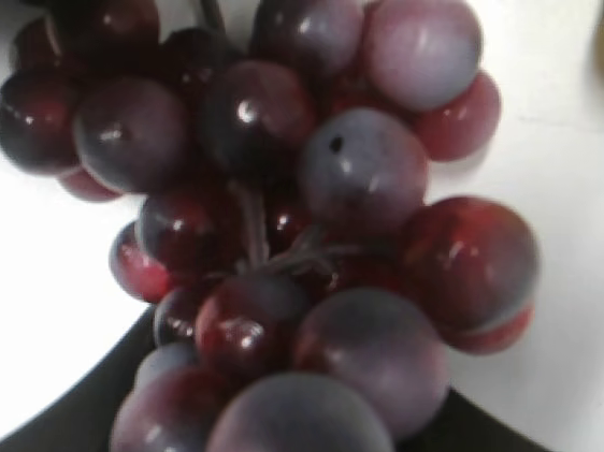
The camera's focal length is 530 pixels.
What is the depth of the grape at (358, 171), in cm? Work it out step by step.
True size: about 2.0 cm
Edge pixels: (318, 130), (405, 218)
Size in pixels = sqrt((405 - 318)^2 + (218 - 130)^2) = 124 px
Depth = focal length * true size / size in pixels = 530 * 2.0 / 124 = 8.5 cm
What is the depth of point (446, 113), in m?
0.097
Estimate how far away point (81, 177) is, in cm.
11.0
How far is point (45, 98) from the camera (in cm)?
9.2
